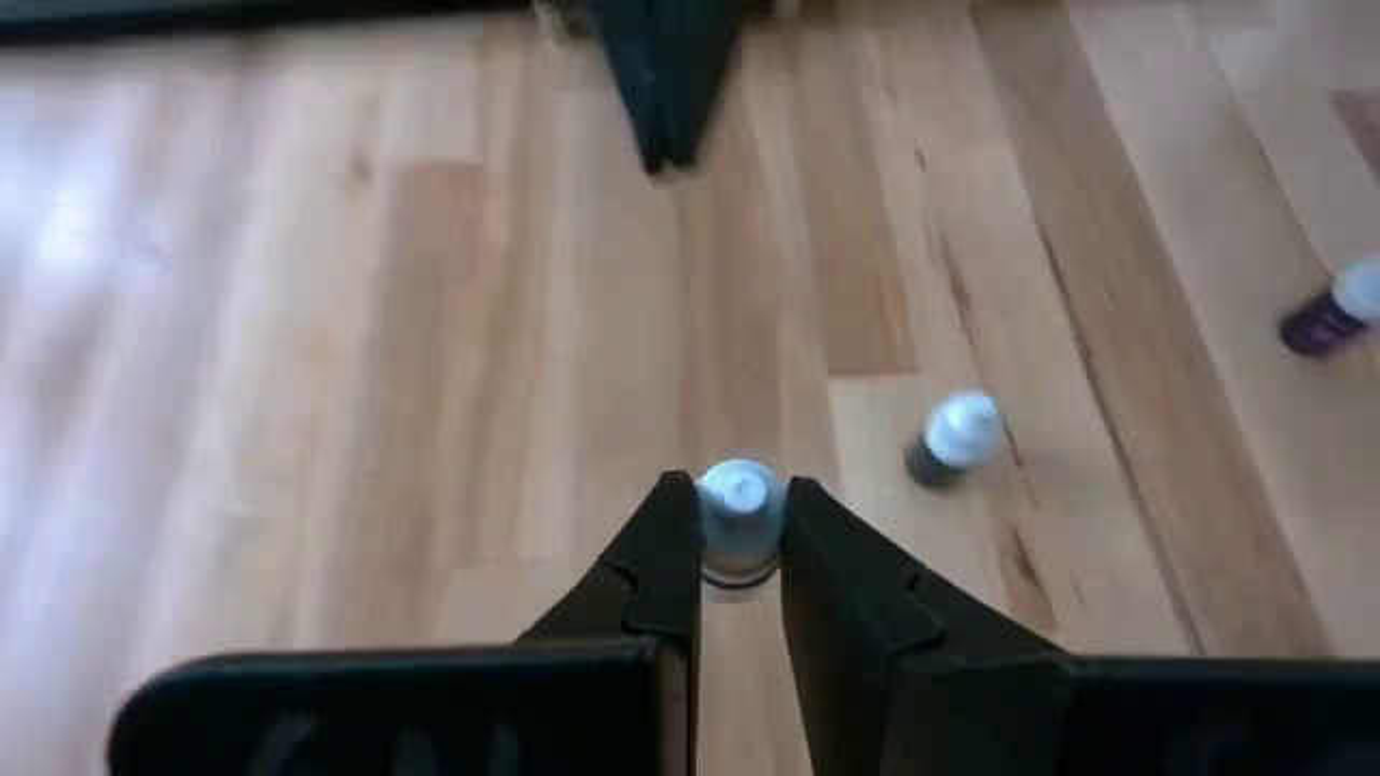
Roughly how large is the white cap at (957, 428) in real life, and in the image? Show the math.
Physical size ≈ 2.0 cm
Edges: (926, 428), (1001, 428)
Size in the image = 1001 - 926 = 75 px
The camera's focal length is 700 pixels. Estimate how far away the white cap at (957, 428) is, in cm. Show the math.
Depth = focal length × physical size / size in the image = 700 × 2.0 / 75 = 18.7 cm
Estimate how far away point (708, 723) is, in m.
0.198
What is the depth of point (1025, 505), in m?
0.220
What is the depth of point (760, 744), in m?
0.196
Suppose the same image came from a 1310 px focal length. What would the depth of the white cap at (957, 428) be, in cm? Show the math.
Depth = focal length × physical size / size in the image = 1310 × 2.0 / 75 = 34.9 cm
